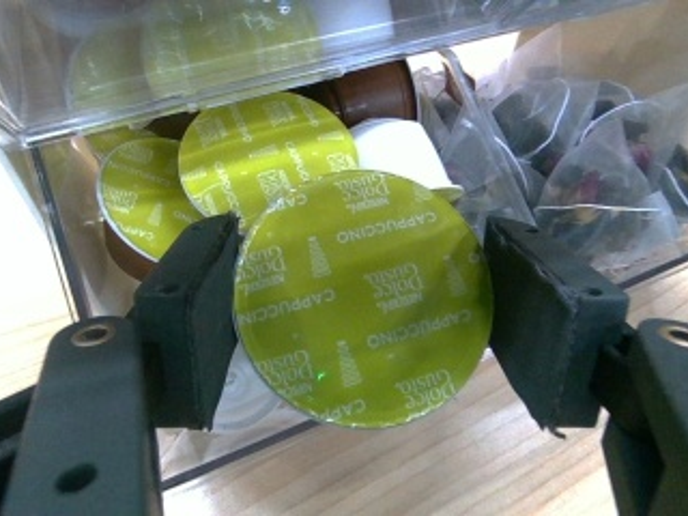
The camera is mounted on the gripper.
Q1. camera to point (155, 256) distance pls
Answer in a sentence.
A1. Point (155, 256) sits about 133mm away.

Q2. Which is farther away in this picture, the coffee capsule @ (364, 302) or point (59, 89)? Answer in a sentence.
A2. I think point (59, 89).

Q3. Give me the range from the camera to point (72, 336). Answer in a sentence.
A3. It's roughly 69mm from the lens.

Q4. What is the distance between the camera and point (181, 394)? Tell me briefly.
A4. Looks like 74mm.

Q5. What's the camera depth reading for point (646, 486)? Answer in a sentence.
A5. It's 62mm away.

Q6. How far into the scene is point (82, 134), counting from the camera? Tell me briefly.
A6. About 113mm from the camera.

